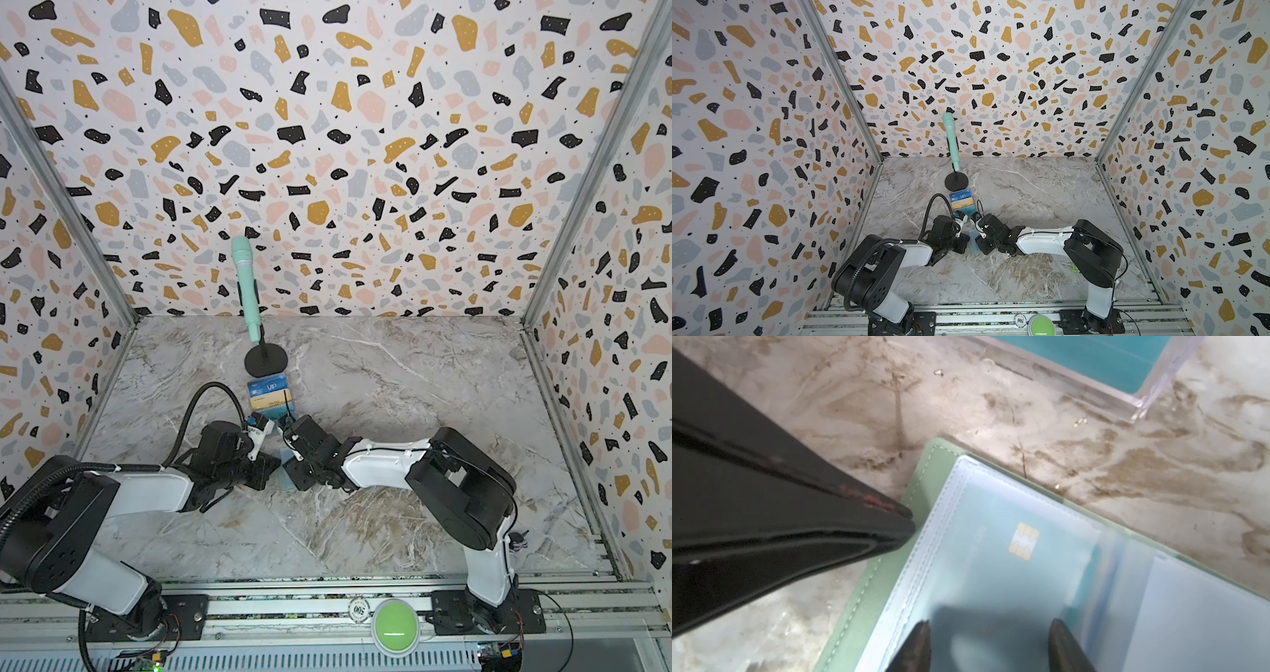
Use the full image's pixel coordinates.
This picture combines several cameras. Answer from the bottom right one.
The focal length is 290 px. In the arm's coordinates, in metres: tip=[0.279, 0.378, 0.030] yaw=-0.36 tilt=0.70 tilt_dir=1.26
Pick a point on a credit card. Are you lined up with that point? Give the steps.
Credit card: at (1008, 575)
Where the gripper would land if lowered straight down: (988, 633)
Gap right in the image ≈ 0.007 m
Gap up in the image ≈ 0.018 m
Image right, in the arm's axes = (cos(yaw), sin(yaw)) = (cos(-0.36), sin(-0.36)) = (0.936, -0.352)
Image up, in the arm's axes = (-sin(yaw), cos(yaw)) = (0.352, 0.936)
Move = gap right * image right + gap up * image up = 0.007 * (0.936, -0.352) + 0.018 * (0.352, 0.936) = (0.013, 0.014) m
Target = tip + move = (0.279, 0.378) + (0.013, 0.014) = (0.292, 0.392) m
Length of the move = sqrt(0.013^2 + 0.014^2) = 0.019 m
Lined up (within 0.02 m)? 0.019 < 0.02, so yes
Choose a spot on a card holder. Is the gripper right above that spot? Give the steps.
Card holder: at (856, 619)
Where the gripper would land if lowered straight down: (988, 633)
Gap right in the image ≈ -0.047 m
Gap up in the image ≈ 0.003 m
Image right, in the arm's axes = (cos(yaw), sin(yaw)) = (cos(-0.36), sin(-0.36)) = (0.936, -0.352)
Image up, in the arm's axes = (-sin(yaw), cos(yaw)) = (0.352, 0.936)
Move = gap right * image right + gap up * image up = -0.047 * (0.936, -0.352) + 0.003 * (0.352, 0.936) = (-0.043, 0.019) m
Target = tip + move = (0.279, 0.378) + (-0.043, 0.019) = (0.236, 0.397) m
Length of the move = sqrt((-0.043)^2 + 0.019^2) = 0.047 m
Lined up (within 0.02 m)? 0.047 >= 0.02, so no
